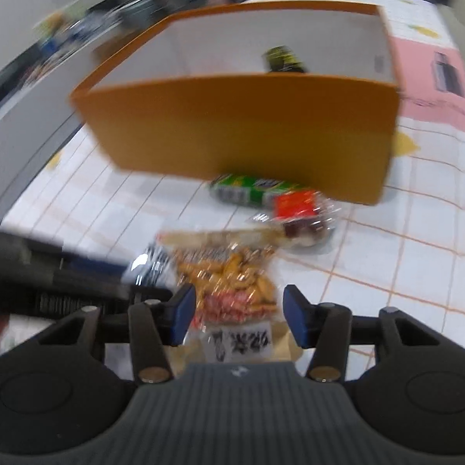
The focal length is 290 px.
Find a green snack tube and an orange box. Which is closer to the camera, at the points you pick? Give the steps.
Green snack tube: pixel (243, 190), depth: about 24.3 cm
Orange box: pixel (189, 100), depth: about 20.4 cm
Compare the depths: 20.4 < 24.3
Answer: orange box
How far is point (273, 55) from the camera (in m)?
0.304
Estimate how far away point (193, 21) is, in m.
0.339
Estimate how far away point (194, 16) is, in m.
0.331
